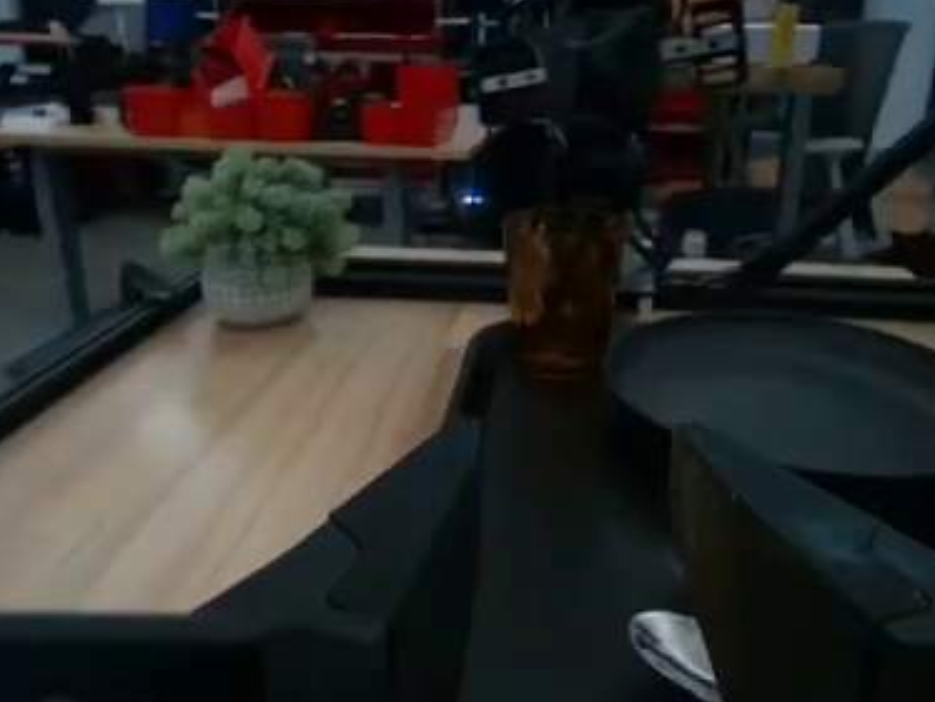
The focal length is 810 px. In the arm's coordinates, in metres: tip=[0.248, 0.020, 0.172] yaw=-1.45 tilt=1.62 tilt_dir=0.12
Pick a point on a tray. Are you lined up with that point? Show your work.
Tray: at (575, 597)
Spot straight below the gripper: below the picture
Offset right in the picture ≈ 0.017 m
Offset up in the picture ≈ 0.223 m
Picture right, in the arm's axes = (cos(yaw), sin(yaw)) = (cos(-1.45), sin(-1.45)) = (0.121, -0.993)
Picture up, in the arm's axes = (-sin(yaw), cos(yaw)) = (0.993, 0.121)
Move = offset right × picture right + offset up × picture up = 0.017 × (0.121, -0.993) + 0.223 × (0.993, 0.121) = (0.223, 0.010) m
Target = tip + move = (0.248, 0.020) + (0.223, 0.010) = (0.471, 0.030) m
Length of the move = √(0.223² + 0.010²) = 0.223 m
Lined up (within 0.02 m)? 0.223 ≥ 0.02, so no
